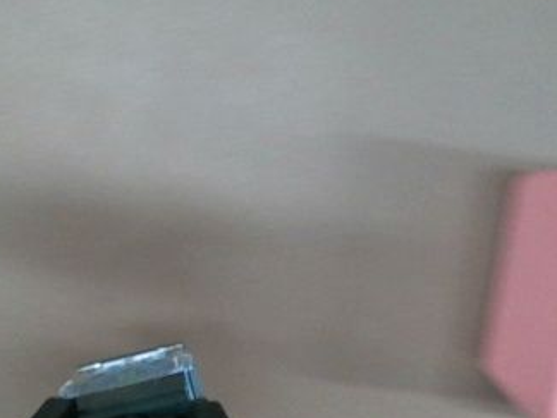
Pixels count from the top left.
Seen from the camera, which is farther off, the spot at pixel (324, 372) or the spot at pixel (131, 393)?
the spot at pixel (324, 372)
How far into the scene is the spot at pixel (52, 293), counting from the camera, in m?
~0.285m
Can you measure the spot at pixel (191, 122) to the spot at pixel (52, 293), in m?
~0.097m
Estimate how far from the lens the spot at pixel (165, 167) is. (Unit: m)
~0.289m
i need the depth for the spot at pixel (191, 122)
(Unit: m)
~0.289m
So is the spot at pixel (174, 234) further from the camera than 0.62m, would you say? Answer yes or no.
no
